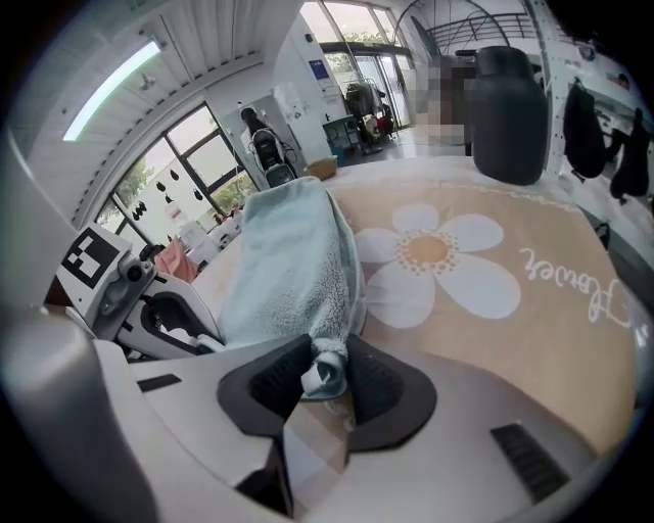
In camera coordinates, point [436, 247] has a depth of 13.9 cm.
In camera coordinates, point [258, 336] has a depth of 12.6 cm.
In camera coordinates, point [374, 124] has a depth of 269.5 cm.
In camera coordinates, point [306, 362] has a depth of 9.1 cm.
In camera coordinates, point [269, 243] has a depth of 19.5 cm.
